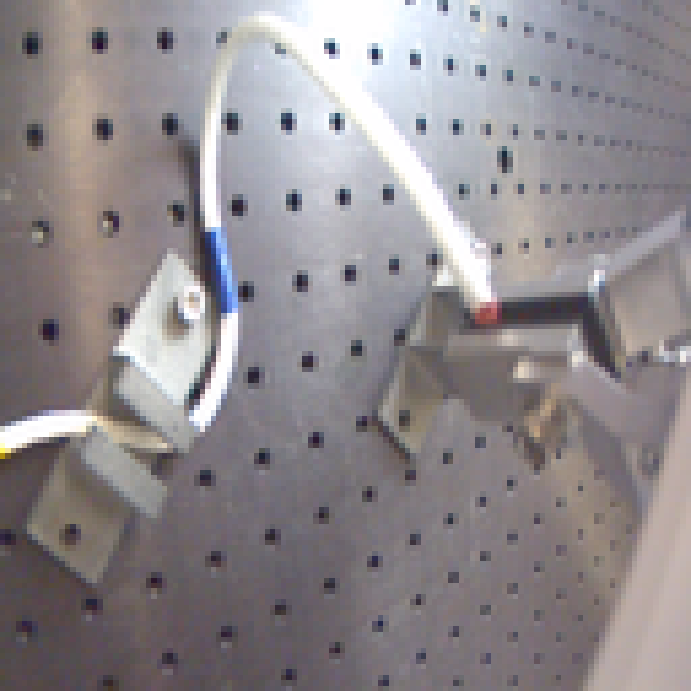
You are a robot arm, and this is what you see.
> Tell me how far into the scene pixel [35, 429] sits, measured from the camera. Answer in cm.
15.5 centimetres
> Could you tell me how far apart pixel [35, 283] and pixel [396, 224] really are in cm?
15.3 centimetres
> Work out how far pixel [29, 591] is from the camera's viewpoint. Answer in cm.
16.2 centimetres
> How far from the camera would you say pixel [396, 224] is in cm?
25.1 centimetres
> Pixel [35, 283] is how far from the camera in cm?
16.3 centimetres
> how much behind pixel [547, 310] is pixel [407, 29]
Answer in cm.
13.1 centimetres
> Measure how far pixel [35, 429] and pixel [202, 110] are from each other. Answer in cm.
10.2 centimetres
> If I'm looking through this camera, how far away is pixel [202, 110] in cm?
19.6 centimetres
